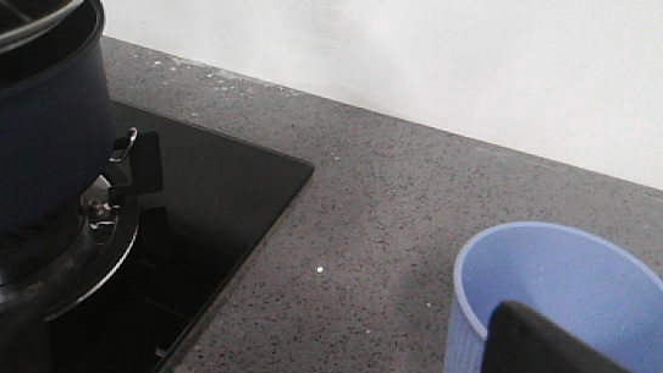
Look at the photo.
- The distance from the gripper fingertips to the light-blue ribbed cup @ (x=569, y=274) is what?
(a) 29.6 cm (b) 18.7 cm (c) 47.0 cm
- (b) 18.7 cm
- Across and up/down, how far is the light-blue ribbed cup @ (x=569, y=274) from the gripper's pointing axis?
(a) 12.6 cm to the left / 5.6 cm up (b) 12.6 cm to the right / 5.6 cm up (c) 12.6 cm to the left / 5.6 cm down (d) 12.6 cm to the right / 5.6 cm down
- (d) 12.6 cm to the right / 5.6 cm down
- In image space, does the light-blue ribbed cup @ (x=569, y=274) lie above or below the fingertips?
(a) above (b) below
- (a) above
